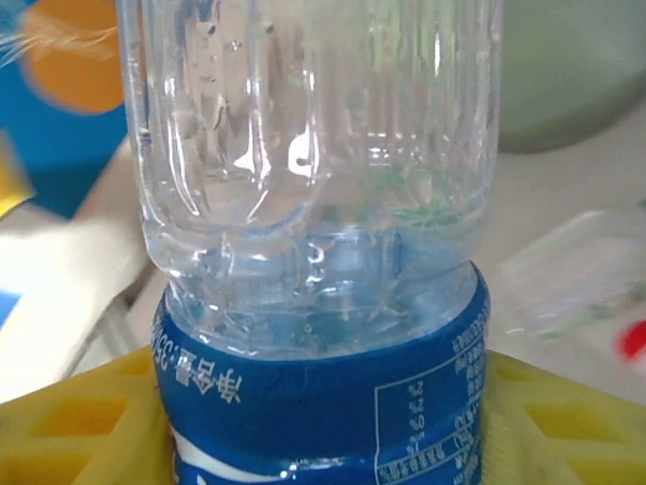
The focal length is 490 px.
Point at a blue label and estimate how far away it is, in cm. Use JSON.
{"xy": [383, 421], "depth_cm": 5.9}
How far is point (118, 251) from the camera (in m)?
0.775
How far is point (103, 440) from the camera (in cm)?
6.1
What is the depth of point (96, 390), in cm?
7.4
